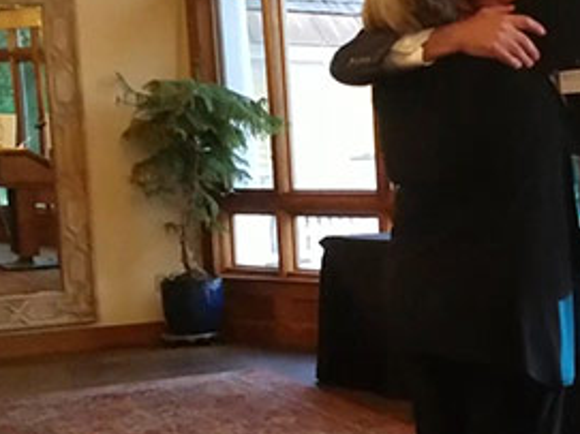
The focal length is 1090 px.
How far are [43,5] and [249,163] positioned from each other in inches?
60.3

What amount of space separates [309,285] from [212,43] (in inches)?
65.1

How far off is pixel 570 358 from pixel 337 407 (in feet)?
9.97

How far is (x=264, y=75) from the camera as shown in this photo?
6.71 meters

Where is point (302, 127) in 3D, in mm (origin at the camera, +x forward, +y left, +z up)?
(6584, -80, 538)

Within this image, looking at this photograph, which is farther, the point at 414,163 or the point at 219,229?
the point at 219,229

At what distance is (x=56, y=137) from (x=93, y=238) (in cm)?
65

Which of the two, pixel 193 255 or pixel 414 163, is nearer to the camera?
pixel 414 163

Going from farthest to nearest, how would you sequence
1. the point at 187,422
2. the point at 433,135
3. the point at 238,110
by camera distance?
the point at 238,110
the point at 187,422
the point at 433,135

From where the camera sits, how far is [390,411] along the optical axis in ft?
15.2

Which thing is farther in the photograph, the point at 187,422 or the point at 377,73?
the point at 187,422

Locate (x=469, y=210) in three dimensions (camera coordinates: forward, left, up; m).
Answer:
(1.76, -0.29, 0.01)

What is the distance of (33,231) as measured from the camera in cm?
672

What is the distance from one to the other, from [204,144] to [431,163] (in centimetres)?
478

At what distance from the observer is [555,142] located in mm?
1764

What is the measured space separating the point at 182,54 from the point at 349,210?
5.18 feet

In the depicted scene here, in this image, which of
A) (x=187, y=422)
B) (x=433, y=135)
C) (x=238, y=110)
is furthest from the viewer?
(x=238, y=110)

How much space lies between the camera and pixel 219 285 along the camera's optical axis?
6674 mm

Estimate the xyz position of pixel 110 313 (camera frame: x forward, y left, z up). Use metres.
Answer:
(6.88, 1.11, -0.60)

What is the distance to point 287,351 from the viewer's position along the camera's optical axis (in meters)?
6.29

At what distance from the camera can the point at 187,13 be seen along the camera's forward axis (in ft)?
22.9

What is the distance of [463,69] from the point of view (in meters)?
1.73
